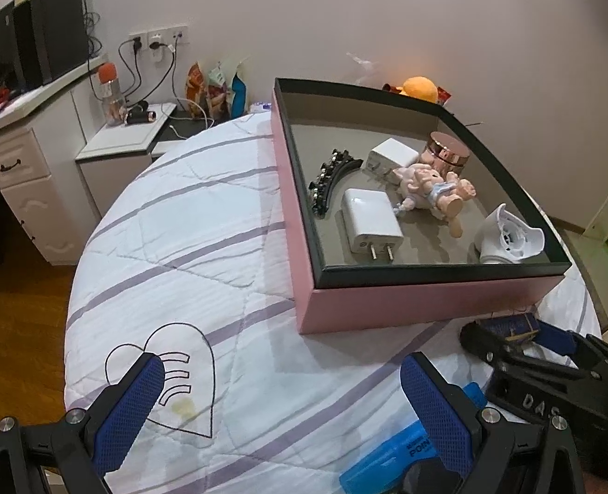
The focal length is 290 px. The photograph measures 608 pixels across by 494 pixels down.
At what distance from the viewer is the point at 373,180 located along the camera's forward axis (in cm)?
27.1

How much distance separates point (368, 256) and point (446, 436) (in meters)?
0.15

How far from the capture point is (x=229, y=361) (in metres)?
0.14

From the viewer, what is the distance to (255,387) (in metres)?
0.14

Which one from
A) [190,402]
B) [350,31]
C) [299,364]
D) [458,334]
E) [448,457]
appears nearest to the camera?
[448,457]

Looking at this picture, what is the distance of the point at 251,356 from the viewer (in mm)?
147

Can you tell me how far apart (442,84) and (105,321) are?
1400 millimetres

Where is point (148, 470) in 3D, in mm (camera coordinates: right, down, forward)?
(-75, 110, 93)

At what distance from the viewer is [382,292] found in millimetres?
139

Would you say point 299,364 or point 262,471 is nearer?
point 262,471

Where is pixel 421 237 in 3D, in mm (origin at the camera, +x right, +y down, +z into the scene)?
(100, -9, 229)

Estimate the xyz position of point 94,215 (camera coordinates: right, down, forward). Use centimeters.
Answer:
(-82.5, -14.4, 91.2)

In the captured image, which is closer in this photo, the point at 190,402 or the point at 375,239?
the point at 190,402

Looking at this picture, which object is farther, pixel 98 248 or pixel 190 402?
pixel 98 248

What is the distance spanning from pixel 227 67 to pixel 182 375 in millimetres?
1127

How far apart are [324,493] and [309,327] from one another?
0.305 ft

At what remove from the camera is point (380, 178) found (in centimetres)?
27.6

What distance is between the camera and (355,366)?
0.499 feet

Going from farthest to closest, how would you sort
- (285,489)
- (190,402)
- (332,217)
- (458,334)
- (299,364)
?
(332,217), (458,334), (299,364), (190,402), (285,489)

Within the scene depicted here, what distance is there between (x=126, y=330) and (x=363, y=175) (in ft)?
0.80

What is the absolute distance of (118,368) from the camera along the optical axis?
124mm

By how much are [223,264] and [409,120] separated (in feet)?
1.06

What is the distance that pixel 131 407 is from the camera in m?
0.07
